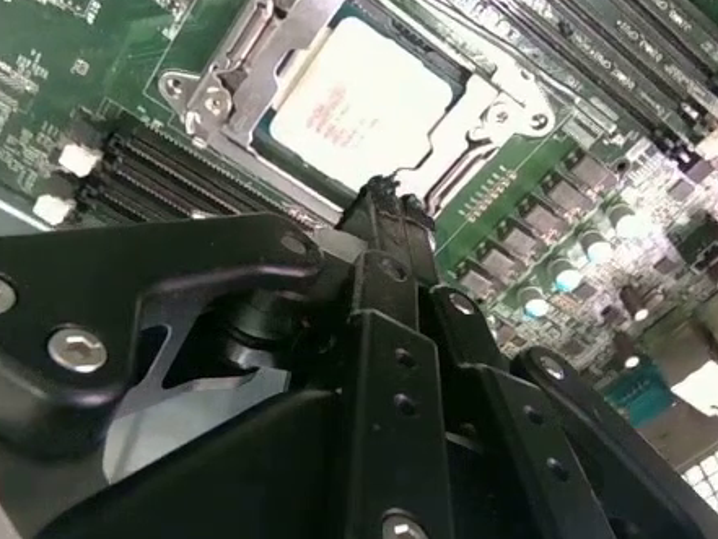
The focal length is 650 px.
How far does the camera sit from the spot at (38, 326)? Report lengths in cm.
About 6.8cm from the camera.
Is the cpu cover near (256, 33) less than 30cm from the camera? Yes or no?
Yes
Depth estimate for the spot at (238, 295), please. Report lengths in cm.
Looks like 10.3cm.
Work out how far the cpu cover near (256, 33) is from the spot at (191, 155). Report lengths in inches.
Looks like 1.8in.
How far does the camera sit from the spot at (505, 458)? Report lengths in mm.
Somewhere near 85mm.
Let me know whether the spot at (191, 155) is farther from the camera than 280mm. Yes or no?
No
